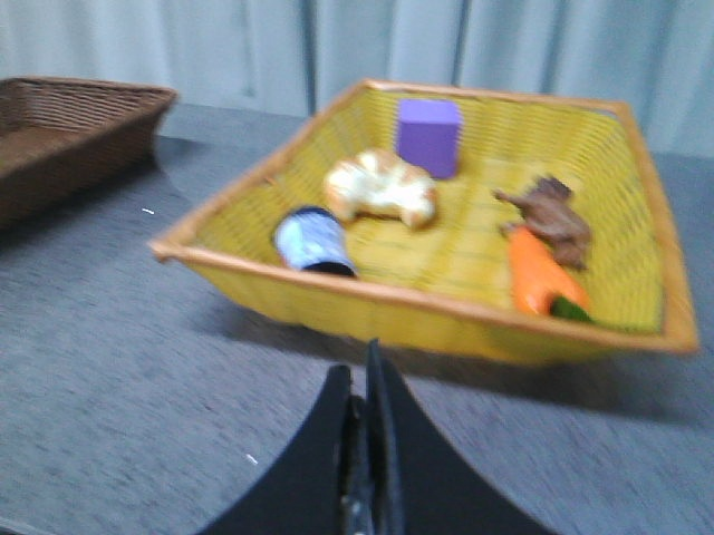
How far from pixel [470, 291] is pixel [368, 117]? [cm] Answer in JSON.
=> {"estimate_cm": 27.9}
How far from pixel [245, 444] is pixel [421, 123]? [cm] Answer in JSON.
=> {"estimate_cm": 34.1}
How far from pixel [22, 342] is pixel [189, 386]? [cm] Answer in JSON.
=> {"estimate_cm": 11.5}
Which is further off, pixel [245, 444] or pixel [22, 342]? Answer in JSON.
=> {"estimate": "pixel [22, 342]"}
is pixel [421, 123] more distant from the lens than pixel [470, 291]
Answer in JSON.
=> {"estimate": true}
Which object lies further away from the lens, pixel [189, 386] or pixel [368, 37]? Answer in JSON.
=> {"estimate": "pixel [368, 37]"}
